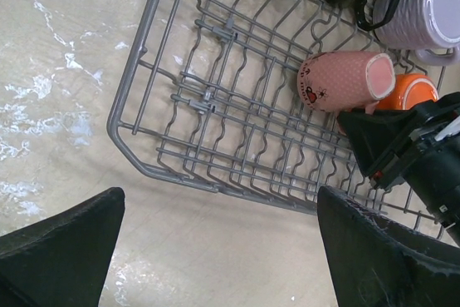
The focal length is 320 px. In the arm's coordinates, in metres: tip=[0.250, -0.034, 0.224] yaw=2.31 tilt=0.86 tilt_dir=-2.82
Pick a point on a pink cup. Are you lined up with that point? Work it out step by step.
Pink cup: at (336, 81)
Going straight down, the gripper lands at: (141, 150)
Offset right in the picture ≈ 0.185 m
Offset up in the picture ≈ 0.074 m
Picture right, in the arm's axes = (cos(yaw), sin(yaw)) = (cos(2.31), sin(2.31)) = (-0.674, 0.739)
Picture up, in the arm's axes = (-sin(yaw), cos(yaw)) = (-0.739, -0.674)
Move = offset right · picture right + offset up · picture up = 0.185 · (-0.674, 0.739) + 0.074 · (-0.739, -0.674) = (-0.179, 0.087) m
New position = tip + move = (0.250, -0.034) + (-0.179, 0.087) = (0.071, 0.053) m
Distance to move = √((-0.179)² + 0.087²) = 0.199 m
Lined up (within 0.02 m)? 0.199 ≥ 0.02, so no
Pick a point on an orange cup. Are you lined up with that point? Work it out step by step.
Orange cup: at (413, 90)
Going straight down, the gripper lands at: (141, 150)
Offset right in the picture ≈ 0.287 m
Offset up in the picture ≈ 0.068 m
Picture right, in the arm's axes = (cos(yaw), sin(yaw)) = (cos(2.31), sin(2.31)) = (-0.674, 0.739)
Picture up, in the arm's axes = (-sin(yaw), cos(yaw)) = (-0.739, -0.674)
Move = offset right · picture right + offset up · picture up = 0.287 · (-0.674, 0.739) + 0.068 · (-0.739, -0.674) = (-0.244, 0.166) m
New position = tip + move = (0.250, -0.034) + (-0.244, 0.166) = (0.006, 0.132) m
Distance to move = √((-0.244)² + 0.166²) = 0.295 m
Lined up (within 0.02 m)? 0.295 ≥ 0.02, so no
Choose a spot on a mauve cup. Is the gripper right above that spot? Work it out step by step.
Mauve cup: at (436, 15)
Going straight down, the gripper lands at: (141, 150)
Offset right in the picture ≈ 0.320 m
Offset up in the picture ≈ 0.157 m
Picture right, in the arm's axes = (cos(yaw), sin(yaw)) = (cos(2.31), sin(2.31)) = (-0.674, 0.739)
Picture up, in the arm's axes = (-sin(yaw), cos(yaw)) = (-0.739, -0.674)
Move = offset right · picture right + offset up · picture up = 0.320 · (-0.674, 0.739) + 0.157 · (-0.739, -0.674) = (-0.332, 0.131) m
New position = tip + move = (0.250, -0.034) + (-0.332, 0.131) = (-0.082, 0.097) m
Distance to move = √((-0.332)² + 0.131²) = 0.357 m
Lined up (within 0.02 m)? 0.357 ≥ 0.02, so no
